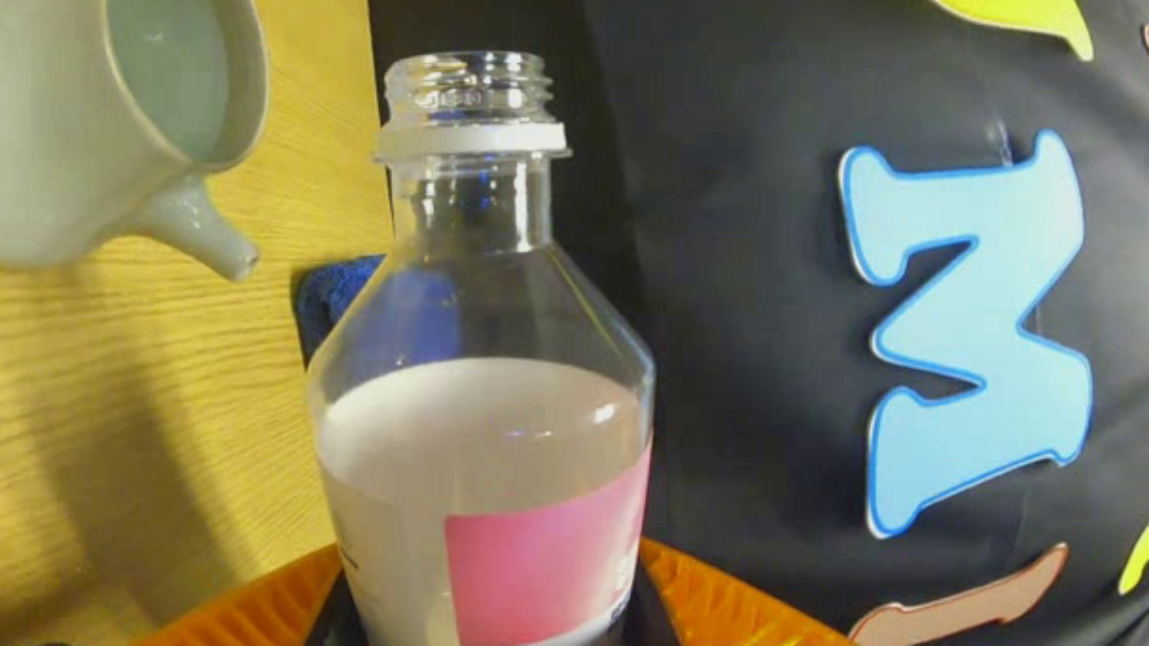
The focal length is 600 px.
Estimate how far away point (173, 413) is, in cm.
19.2
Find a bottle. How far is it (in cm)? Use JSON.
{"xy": [479, 370], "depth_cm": 8.7}
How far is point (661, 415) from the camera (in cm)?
42.2
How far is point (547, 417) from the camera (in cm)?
8.5
